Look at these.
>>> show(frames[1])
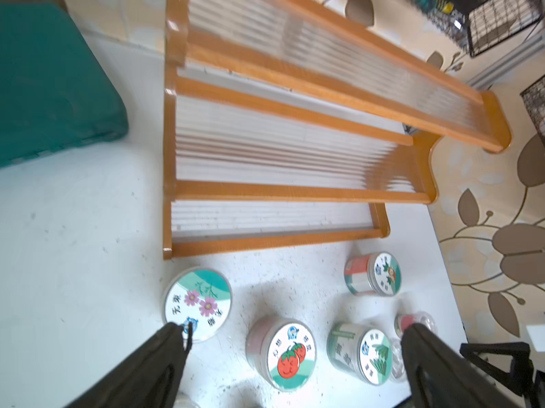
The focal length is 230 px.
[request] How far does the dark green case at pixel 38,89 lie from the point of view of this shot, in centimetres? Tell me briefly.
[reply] Roughly 29.0 cm.
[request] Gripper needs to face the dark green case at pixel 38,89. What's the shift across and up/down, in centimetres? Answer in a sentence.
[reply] The move is 32.5 cm left and 7.9 cm up.
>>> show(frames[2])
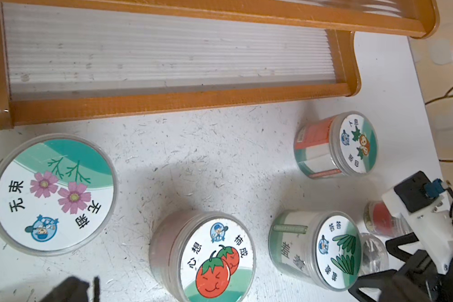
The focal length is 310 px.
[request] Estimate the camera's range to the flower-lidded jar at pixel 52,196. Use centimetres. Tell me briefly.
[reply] Close to 22.2 cm.
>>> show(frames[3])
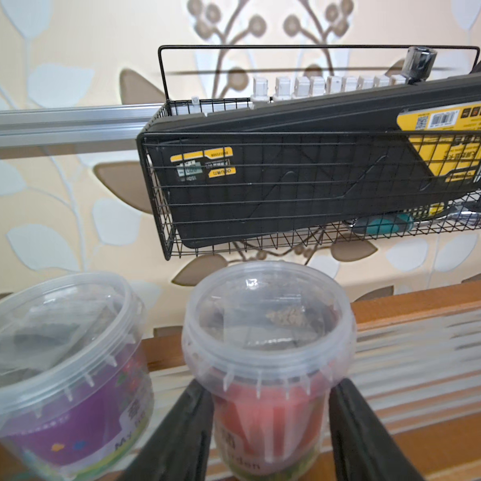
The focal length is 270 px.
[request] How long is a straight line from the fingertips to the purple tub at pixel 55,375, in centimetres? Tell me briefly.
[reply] Looks like 7.4 cm.
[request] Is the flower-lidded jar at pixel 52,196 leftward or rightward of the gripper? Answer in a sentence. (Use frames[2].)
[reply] I'd say left.
